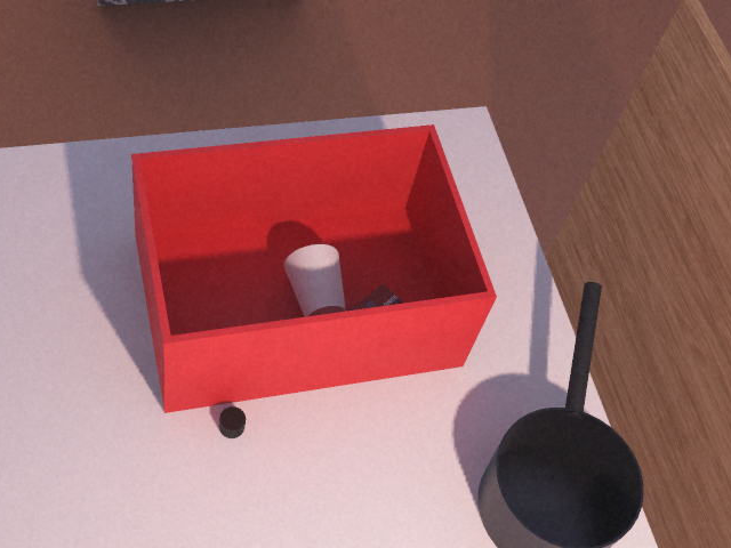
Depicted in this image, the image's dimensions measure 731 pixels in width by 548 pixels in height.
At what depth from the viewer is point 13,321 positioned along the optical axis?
1.299 m

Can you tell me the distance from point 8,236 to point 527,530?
29.28 inches

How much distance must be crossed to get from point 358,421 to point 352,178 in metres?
0.320

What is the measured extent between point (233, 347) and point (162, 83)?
163.4 centimetres

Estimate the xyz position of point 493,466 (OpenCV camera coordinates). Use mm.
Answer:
(145, 217, 1200)

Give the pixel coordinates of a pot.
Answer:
(563,468)

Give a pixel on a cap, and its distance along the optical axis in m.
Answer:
(232, 422), 1.244 m

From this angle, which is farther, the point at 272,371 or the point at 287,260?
the point at 287,260

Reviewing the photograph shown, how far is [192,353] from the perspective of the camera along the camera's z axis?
1.156 m

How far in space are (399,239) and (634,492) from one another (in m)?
0.459

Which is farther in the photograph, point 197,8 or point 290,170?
point 197,8

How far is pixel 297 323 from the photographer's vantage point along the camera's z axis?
3.811 ft

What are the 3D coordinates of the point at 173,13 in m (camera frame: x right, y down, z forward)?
(-0.508, -0.689, 2.799)

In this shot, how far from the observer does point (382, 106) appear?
2.730 meters

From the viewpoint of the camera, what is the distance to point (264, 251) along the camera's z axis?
140.8 cm

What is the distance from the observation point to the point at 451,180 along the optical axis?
1.305 metres

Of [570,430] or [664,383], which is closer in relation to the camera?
[570,430]

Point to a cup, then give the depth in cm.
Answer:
[316,279], 131.8 cm

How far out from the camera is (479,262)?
1244mm

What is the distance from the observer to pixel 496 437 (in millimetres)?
1314
